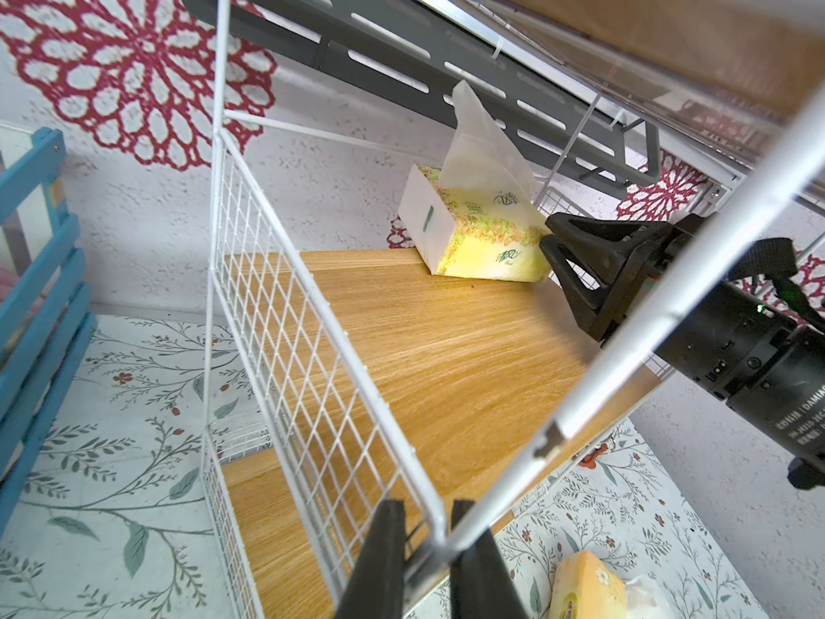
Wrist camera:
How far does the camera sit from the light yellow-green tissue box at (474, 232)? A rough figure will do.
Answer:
Approx. 243 millimeters.
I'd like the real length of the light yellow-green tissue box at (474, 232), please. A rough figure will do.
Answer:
Approx. 118 millimeters.
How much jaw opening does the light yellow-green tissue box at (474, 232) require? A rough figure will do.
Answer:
Approx. 62 millimeters.
